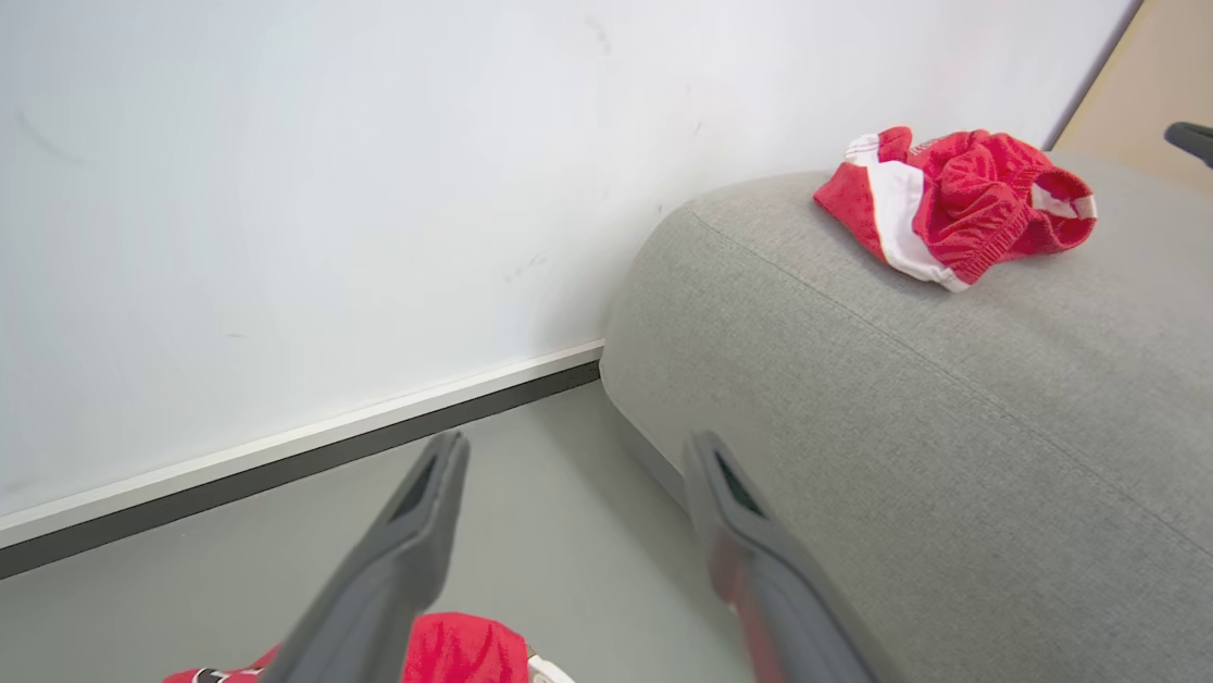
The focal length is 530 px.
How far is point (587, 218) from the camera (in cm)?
60.4
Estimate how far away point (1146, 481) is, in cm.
27.8
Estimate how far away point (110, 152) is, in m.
0.34
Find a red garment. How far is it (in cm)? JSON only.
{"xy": [955, 205], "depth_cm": 36.4}
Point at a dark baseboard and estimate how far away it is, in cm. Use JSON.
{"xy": [375, 442], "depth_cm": 62.5}
